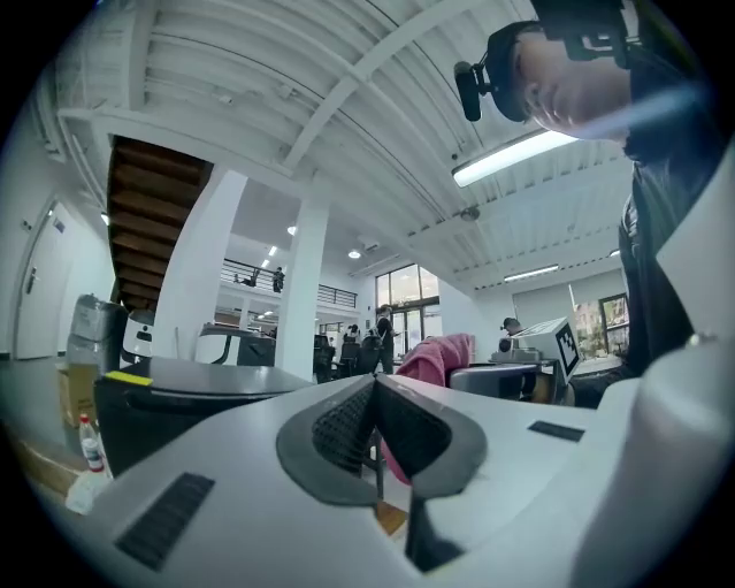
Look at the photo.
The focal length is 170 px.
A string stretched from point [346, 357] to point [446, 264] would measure 9ft.
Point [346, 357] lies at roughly 11ft from the camera.
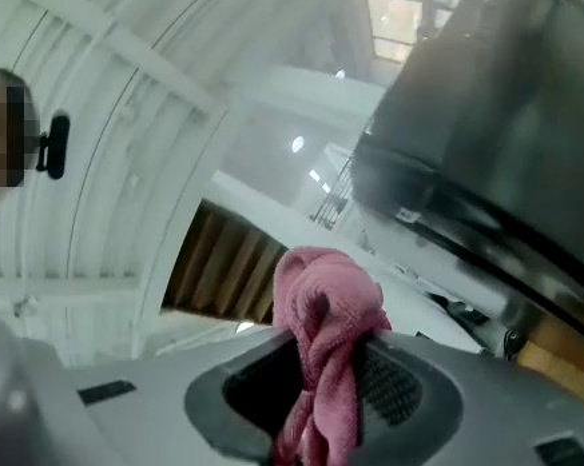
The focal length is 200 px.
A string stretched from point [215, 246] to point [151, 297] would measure 3ft.
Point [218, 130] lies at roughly 5ft from the camera.
